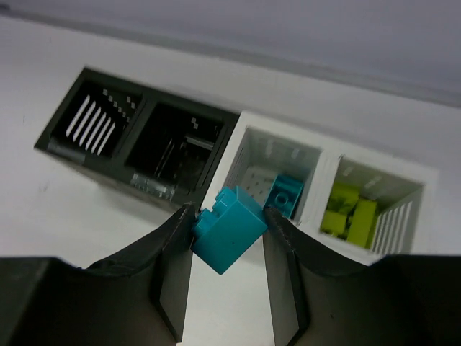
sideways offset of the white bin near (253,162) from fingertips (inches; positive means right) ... 1.2
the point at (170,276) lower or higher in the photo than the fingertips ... lower
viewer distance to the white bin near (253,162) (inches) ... 14.2
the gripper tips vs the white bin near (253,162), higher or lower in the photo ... lower
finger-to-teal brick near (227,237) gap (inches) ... 0.9
